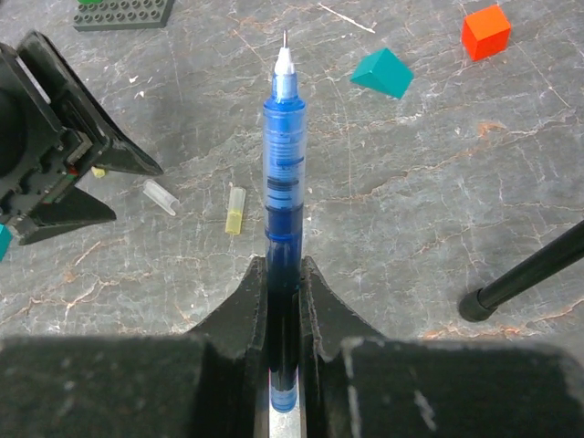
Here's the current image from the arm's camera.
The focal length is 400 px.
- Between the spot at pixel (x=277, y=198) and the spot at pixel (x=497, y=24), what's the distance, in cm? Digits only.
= 29.1
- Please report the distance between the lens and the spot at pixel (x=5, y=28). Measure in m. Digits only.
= 0.518
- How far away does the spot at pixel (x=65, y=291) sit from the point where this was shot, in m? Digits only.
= 0.366
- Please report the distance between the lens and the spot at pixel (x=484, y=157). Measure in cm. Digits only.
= 29.2
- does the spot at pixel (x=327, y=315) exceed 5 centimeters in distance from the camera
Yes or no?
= Yes.
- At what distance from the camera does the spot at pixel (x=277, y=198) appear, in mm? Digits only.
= 92
